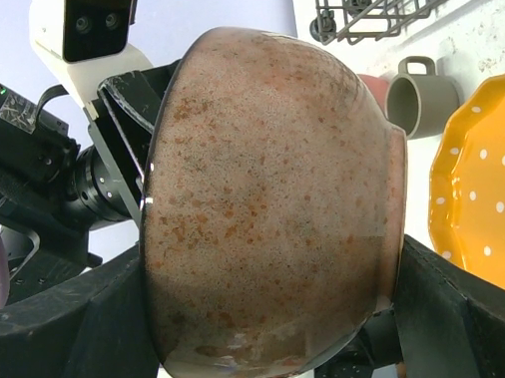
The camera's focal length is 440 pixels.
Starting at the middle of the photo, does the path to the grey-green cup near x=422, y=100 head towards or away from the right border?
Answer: towards
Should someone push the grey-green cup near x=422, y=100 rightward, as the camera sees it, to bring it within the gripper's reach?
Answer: no
